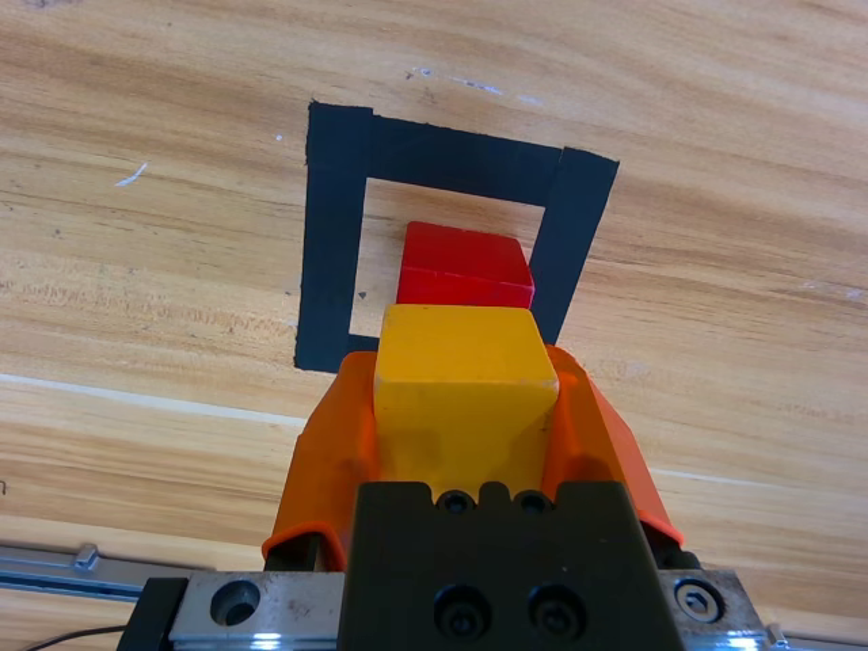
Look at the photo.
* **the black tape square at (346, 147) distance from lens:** 17.4 cm
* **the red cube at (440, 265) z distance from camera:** 15.8 cm
